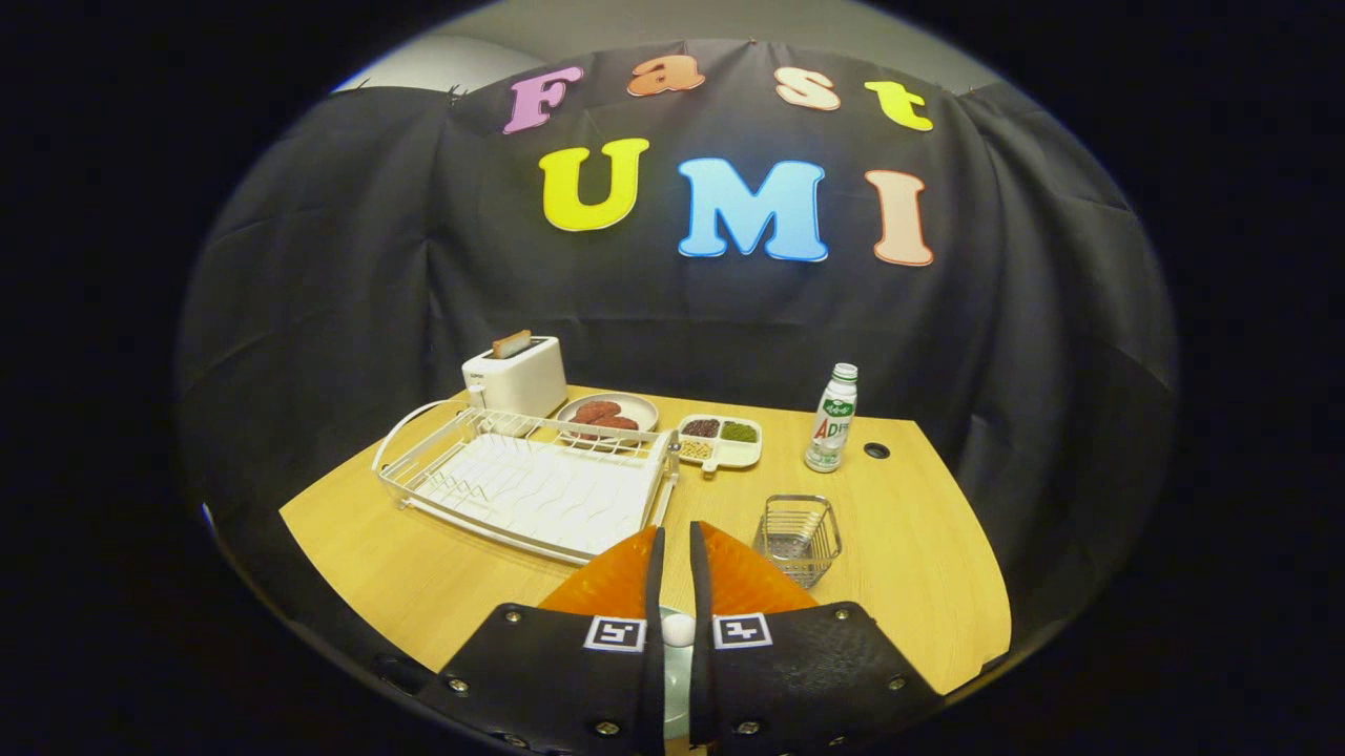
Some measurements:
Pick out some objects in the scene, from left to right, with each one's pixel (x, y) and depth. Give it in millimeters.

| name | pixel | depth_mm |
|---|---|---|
| white dish rack | [528, 483] | 460 |
| white toaster | [531, 381] | 600 |
| colorful foam letter | [562, 207] | 722 |
| white plate | [642, 412] | 693 |
| divided food tray | [711, 453] | 553 |
| colorful foam letter | [787, 194] | 632 |
| metal wire basket | [799, 534] | 350 |
| white bottle | [836, 405] | 467 |
| colorful foam letter | [902, 243] | 618 |

